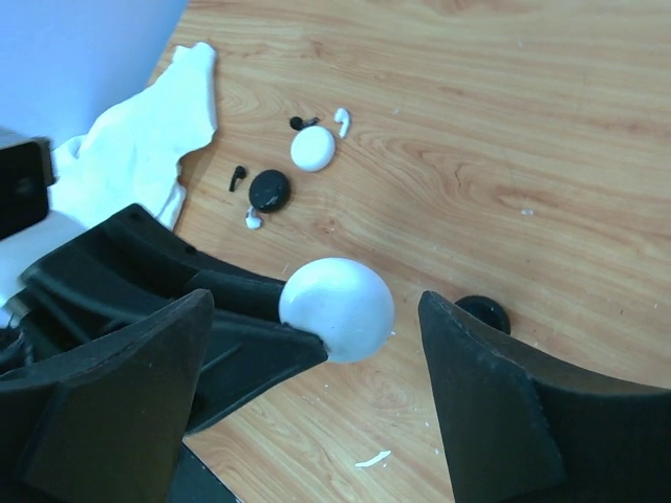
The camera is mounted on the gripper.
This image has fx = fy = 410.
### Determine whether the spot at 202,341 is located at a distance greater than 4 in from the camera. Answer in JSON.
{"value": true}

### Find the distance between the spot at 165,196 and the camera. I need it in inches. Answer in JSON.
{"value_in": 19.8}

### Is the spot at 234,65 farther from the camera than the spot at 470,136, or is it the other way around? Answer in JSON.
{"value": "spot at 234,65"}

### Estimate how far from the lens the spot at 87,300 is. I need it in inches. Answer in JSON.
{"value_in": 6.2}

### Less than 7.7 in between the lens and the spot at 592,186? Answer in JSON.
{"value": false}

